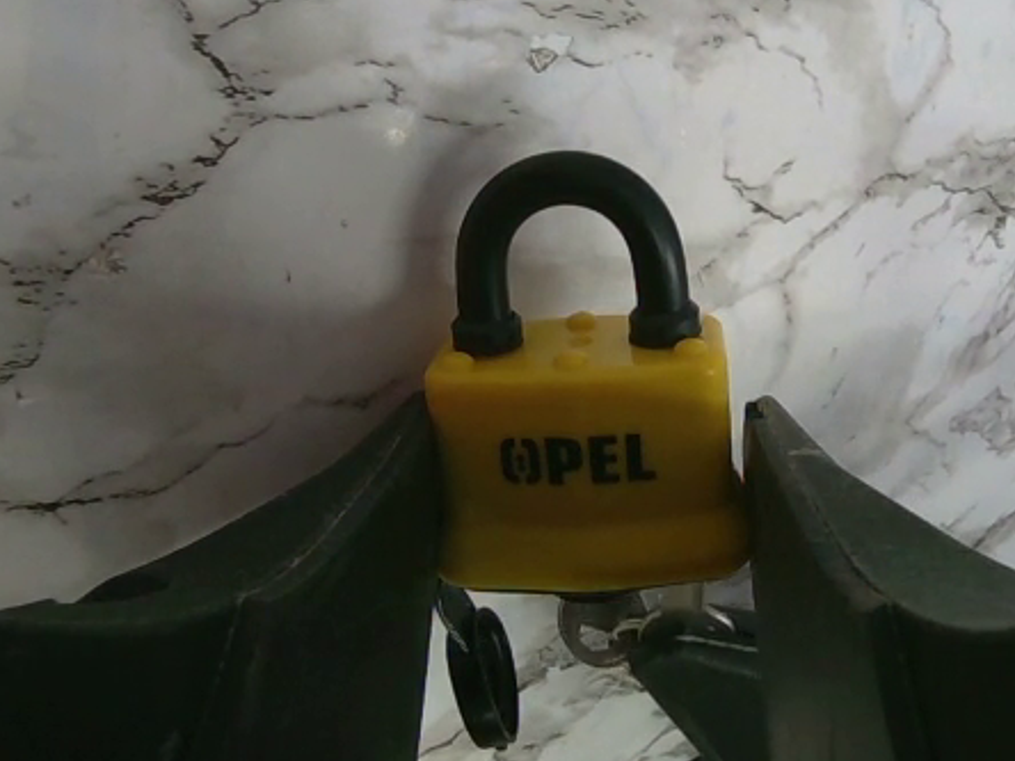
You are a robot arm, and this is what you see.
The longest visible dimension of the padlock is 6.3 cm.
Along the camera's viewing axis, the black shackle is 12.3 cm out.
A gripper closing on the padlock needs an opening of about 4.2 cm.
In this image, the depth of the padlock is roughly 12.4 cm.
